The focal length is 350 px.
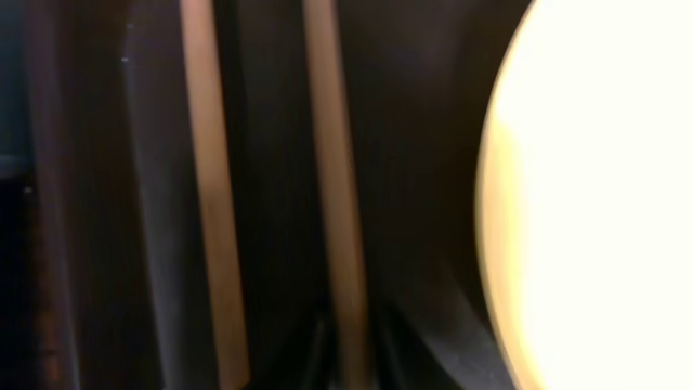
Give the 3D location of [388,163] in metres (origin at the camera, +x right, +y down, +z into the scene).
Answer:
(0.011, -0.009, 0.096)

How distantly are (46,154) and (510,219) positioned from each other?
11.8 centimetres

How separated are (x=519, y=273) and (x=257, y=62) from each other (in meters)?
0.089

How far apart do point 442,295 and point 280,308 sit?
4.4 cm

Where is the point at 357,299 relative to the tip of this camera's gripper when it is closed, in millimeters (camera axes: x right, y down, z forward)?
(3, -9, -11)

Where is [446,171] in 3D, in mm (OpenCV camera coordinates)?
(27, -7, 97)

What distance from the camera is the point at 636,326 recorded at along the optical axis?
0.099m

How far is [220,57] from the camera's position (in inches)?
3.71

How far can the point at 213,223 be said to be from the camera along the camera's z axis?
0.088 metres

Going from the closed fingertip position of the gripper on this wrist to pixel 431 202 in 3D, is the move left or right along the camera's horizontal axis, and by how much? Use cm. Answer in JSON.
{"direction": "right", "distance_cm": 2.3}

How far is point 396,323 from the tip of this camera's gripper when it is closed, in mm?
22

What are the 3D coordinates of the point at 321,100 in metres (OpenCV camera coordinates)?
(-0.007, -0.024, 0.089)

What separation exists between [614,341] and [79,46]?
16.5cm

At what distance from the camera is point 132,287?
9.2cm

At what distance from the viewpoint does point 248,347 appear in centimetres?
9.2

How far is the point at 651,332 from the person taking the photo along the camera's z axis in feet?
0.324

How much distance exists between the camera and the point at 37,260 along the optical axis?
88mm

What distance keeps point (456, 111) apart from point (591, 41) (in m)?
0.042

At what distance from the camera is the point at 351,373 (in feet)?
0.270

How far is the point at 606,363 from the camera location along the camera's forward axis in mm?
97

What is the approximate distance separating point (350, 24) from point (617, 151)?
8.5cm
